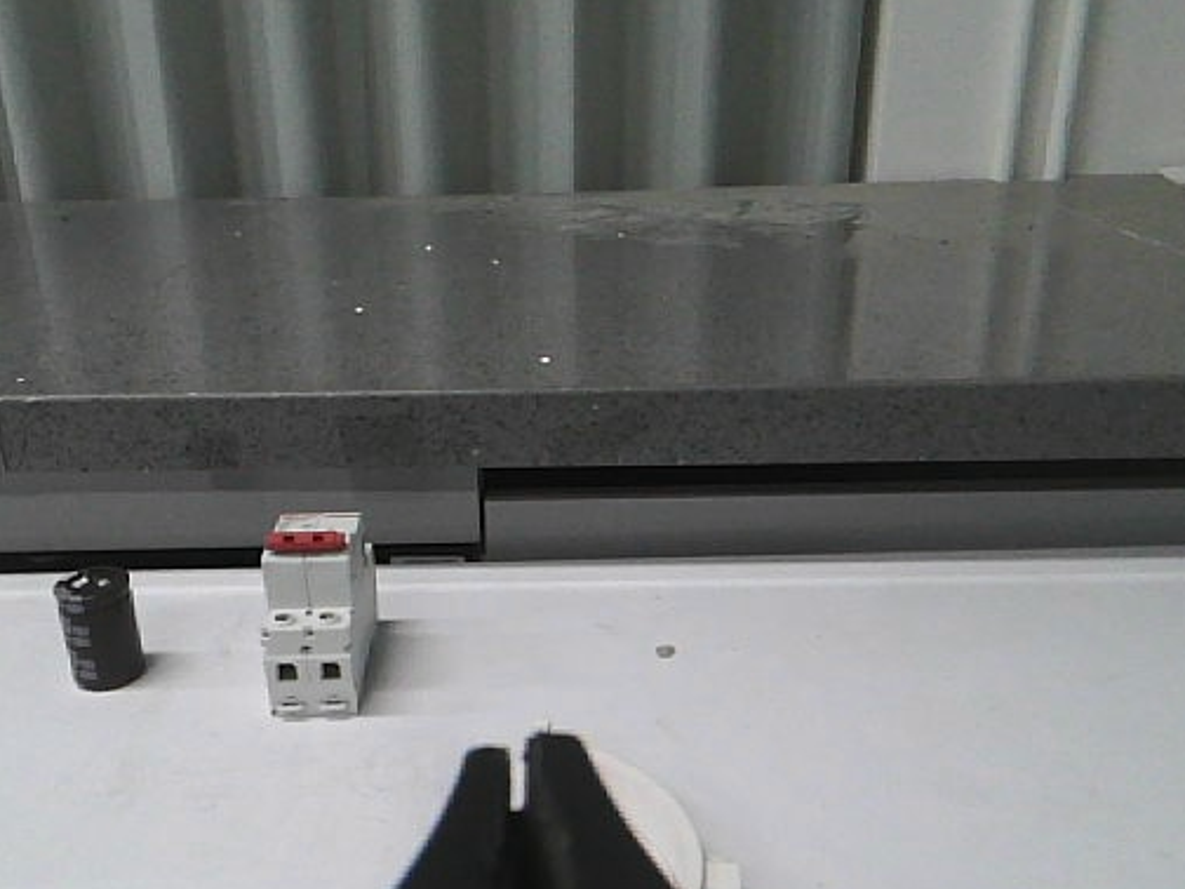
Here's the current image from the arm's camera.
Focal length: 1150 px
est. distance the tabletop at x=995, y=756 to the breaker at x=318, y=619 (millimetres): 265
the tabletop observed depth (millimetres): 440
